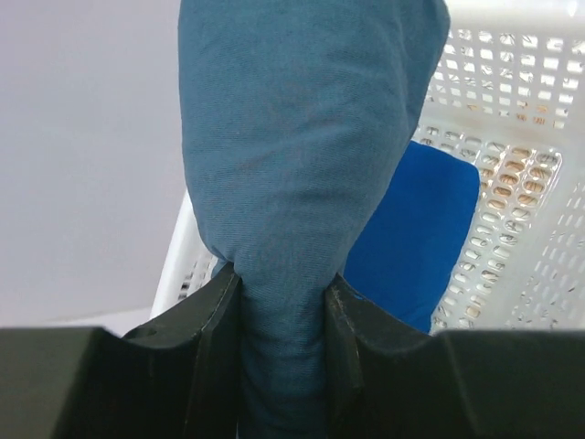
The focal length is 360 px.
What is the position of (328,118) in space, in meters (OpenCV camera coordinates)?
(0.013, -0.031, 0.107)

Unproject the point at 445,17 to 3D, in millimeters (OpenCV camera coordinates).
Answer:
(61, -77, 134)

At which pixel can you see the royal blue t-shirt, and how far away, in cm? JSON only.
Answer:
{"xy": [416, 238], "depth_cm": 24.3}

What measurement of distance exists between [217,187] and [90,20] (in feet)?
0.825

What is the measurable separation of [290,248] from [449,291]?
202 mm

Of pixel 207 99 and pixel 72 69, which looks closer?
pixel 207 99

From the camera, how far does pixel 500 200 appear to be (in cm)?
24.9

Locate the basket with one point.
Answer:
[520,109]

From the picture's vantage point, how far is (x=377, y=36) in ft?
0.366

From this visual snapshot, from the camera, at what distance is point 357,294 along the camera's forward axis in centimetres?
10.1

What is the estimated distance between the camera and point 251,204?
110mm

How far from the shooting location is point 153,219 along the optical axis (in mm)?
399

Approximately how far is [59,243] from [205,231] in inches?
11.19

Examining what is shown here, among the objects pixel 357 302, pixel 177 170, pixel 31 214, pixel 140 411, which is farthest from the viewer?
pixel 177 170

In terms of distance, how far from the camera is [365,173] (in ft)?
0.371

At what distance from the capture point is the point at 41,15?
25.4cm

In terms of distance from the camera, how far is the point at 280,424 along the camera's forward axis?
10.5cm

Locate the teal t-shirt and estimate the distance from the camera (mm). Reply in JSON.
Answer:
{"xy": [292, 138], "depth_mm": 108}

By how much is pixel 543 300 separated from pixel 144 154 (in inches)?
14.00

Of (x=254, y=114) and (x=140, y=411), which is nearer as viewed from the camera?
(x=140, y=411)
